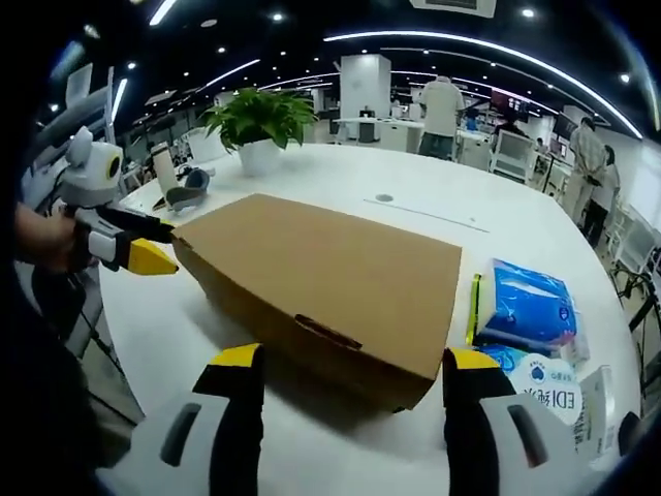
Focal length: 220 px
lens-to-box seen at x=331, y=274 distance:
0.14 m
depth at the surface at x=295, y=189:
0.56 m
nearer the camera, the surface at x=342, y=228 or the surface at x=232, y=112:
the surface at x=342, y=228
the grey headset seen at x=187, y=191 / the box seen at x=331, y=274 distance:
0.56 m
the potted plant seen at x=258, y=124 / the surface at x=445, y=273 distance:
0.63 m
